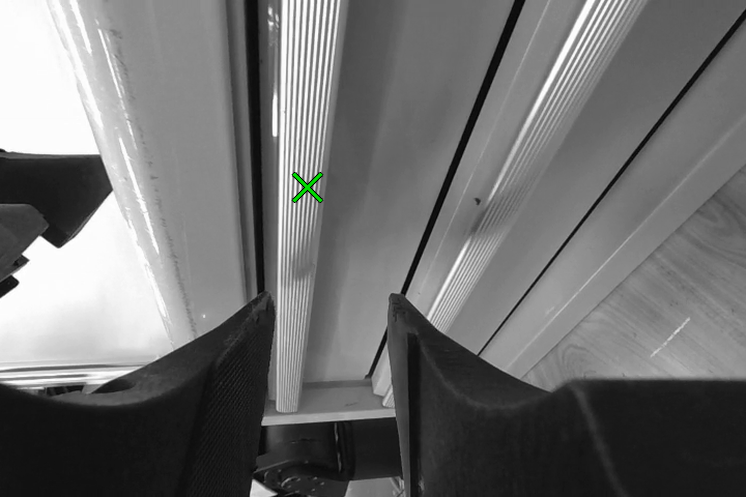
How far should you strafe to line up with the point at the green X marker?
Looks like 0.5 cm to the left.
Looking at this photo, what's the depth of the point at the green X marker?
About 11.3 cm.
